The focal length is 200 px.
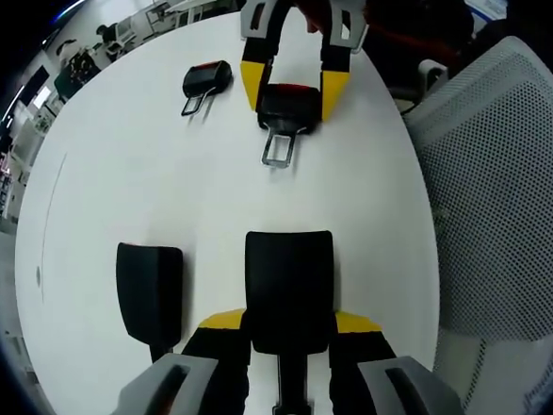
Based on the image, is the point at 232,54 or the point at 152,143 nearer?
the point at 152,143

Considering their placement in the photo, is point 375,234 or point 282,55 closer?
point 375,234

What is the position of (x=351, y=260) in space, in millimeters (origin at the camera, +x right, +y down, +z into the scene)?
(54, 38, 133)

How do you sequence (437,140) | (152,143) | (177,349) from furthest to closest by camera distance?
(152,143), (437,140), (177,349)

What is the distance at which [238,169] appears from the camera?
16.2 cm

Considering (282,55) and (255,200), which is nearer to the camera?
(255,200)

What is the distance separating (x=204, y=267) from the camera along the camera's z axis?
139mm

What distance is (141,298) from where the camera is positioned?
10.6 centimetres

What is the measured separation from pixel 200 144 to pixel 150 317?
152 mm

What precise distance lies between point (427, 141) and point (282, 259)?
0.606 ft

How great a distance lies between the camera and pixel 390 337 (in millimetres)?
112

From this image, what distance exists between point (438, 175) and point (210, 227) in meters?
0.210

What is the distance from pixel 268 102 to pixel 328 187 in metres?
0.087

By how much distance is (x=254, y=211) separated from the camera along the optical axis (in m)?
0.149

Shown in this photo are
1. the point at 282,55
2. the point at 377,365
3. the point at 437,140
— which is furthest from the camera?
the point at 282,55

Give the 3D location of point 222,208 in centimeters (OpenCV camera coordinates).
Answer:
(-4.2, 0.1, 15.2)

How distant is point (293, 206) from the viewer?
5.85 inches

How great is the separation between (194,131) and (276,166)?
0.316 ft

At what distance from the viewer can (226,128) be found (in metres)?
0.176

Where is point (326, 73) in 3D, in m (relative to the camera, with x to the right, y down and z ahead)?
(0.037, -0.106, 0.128)

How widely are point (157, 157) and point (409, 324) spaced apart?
27.5 cm

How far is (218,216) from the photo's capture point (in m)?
0.150

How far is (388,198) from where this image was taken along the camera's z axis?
0.477 feet
